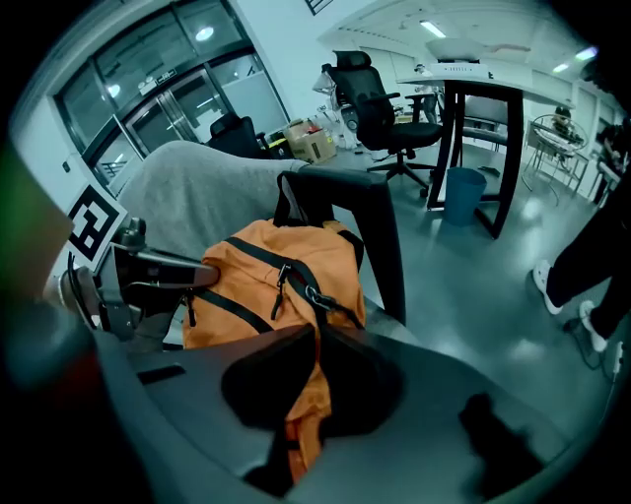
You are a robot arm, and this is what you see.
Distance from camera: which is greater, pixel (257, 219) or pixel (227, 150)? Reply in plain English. Between pixel (257, 219) and pixel (227, 150), the one lying at greater depth is pixel (227, 150).
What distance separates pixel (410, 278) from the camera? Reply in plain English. Pixel (410, 278) is at a depth of 0.644 m.
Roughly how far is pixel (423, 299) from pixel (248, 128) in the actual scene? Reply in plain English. Pixel (423, 299) and pixel (248, 128) sit about 2.003 m from each other.
